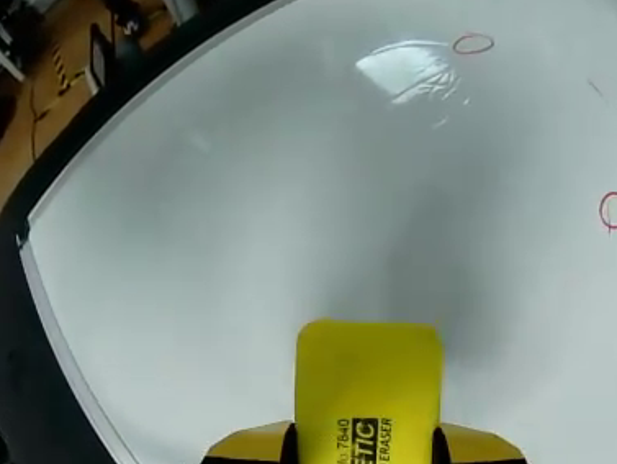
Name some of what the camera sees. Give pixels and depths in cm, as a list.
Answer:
- whiteboard [375, 158]: 19.8 cm
- eraser [369, 404]: 8.8 cm

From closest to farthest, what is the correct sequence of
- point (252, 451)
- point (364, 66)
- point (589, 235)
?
point (252, 451)
point (589, 235)
point (364, 66)

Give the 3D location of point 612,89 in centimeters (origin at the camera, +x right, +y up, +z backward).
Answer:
(25.1, 13.9, -19.3)

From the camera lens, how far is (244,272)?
0.618 feet

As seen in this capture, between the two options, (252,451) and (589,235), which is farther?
(589,235)

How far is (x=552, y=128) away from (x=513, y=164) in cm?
5.2

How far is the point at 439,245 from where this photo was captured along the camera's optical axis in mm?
176

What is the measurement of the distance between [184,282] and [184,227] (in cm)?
3.4

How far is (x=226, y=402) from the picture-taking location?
0.552ft

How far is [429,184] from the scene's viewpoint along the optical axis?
0.616 ft

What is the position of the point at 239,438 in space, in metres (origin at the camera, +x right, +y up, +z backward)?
(-0.021, -0.054, -0.080)

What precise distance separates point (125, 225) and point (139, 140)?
6.7cm

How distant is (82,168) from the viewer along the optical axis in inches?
9.45

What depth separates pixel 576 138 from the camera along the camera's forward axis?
0.602ft

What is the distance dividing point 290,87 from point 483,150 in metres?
0.133

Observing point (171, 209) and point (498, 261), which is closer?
point (498, 261)

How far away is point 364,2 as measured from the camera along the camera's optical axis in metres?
0.248

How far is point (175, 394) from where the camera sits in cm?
17.4
